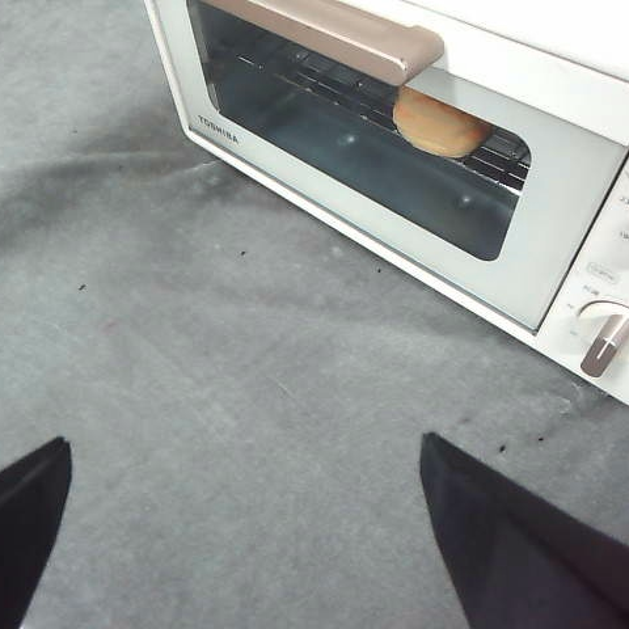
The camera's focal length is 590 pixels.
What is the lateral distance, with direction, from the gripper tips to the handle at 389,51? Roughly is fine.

6 centimetres to the right

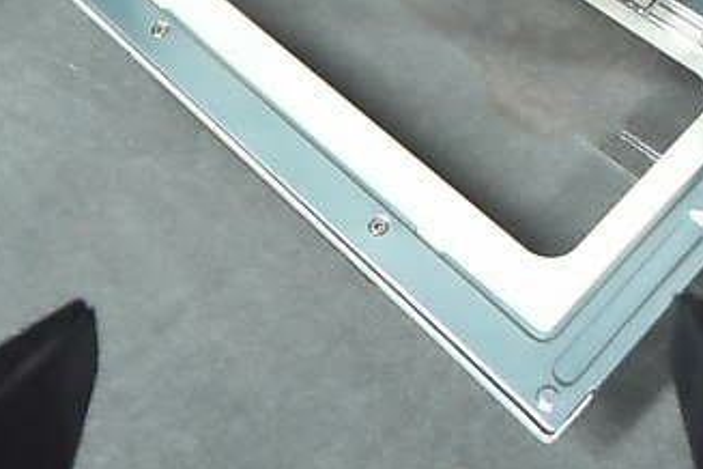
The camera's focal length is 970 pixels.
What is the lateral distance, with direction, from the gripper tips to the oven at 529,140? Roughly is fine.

6 centimetres to the right

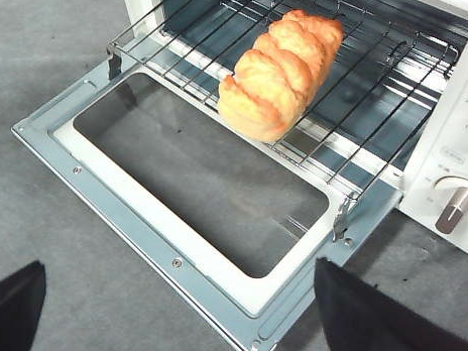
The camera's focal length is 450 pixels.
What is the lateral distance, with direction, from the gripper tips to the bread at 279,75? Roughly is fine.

7 centimetres to the right

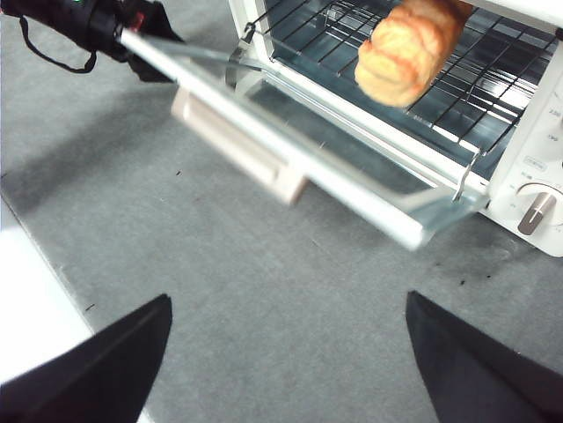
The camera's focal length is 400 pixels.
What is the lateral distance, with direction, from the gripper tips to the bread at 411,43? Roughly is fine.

9 centimetres to the right

